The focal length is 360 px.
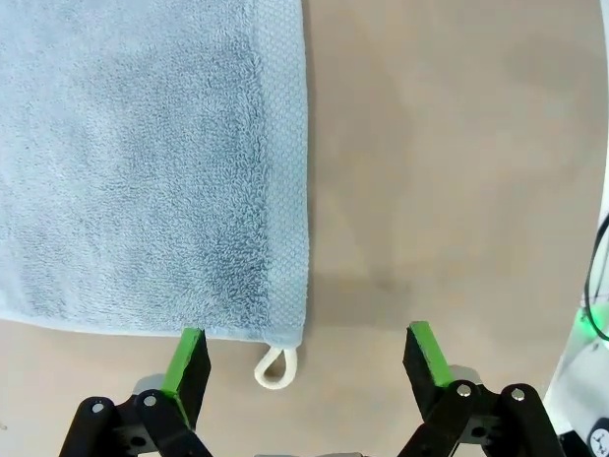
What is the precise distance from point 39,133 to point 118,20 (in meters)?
0.07

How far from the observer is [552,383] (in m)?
0.35

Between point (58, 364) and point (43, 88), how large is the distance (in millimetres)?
176

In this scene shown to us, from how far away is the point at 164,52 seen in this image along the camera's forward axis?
5.11 inches

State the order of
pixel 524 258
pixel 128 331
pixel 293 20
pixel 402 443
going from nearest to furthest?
1. pixel 293 20
2. pixel 524 258
3. pixel 128 331
4. pixel 402 443

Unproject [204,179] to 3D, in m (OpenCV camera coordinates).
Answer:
(-0.043, -0.021, 0.147)

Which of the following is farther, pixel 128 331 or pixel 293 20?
pixel 128 331

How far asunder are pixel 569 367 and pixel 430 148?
1.277ft

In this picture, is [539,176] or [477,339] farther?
[477,339]

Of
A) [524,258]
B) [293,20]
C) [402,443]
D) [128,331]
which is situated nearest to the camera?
[293,20]

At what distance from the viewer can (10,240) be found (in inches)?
6.33

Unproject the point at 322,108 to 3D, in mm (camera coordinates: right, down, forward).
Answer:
(7, -47, 137)

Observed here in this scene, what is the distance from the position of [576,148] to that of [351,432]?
0.20m

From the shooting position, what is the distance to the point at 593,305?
310 millimetres

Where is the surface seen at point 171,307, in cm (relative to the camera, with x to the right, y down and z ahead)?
(-6.7, 4.0, 16.9)

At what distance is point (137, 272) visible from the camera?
16.3 centimetres

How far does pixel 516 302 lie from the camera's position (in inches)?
6.34

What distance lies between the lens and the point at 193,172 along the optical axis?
14.6 centimetres

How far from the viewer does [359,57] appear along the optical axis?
129 millimetres

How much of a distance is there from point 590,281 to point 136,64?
444mm

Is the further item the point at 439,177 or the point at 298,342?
the point at 298,342

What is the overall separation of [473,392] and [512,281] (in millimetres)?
89

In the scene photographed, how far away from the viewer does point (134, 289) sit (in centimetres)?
16.6
